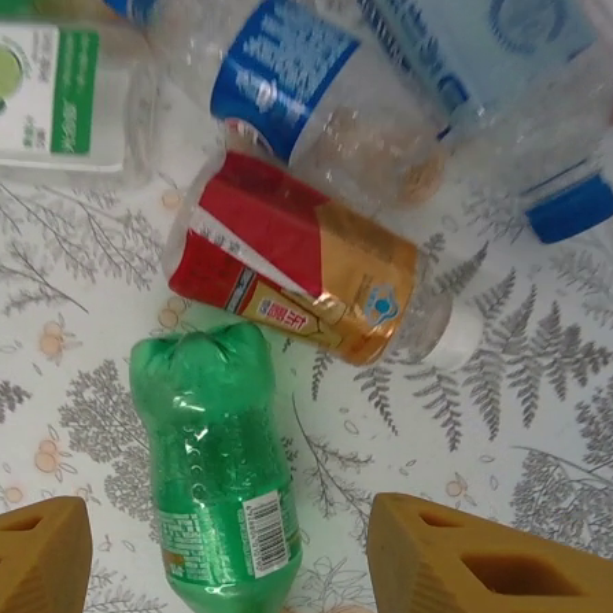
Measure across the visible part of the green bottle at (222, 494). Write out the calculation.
True size ≈ 5.7 cm
Endpoints: (155, 506), (291, 482)
Size in the image = √((291 − 155)² + (506 − 482)²) = 138 px
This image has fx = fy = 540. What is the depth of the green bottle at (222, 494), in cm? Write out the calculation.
Depth = focal length × true size / size in the image = 540 × 5.7 / 138 = 22.3 cm
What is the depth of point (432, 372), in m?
0.262
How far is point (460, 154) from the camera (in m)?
0.232
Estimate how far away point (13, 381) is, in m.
0.272
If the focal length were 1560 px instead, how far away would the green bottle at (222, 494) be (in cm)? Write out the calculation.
Depth = focal length × true size / size in the image = 1560 × 5.7 / 138 = 64.4 cm
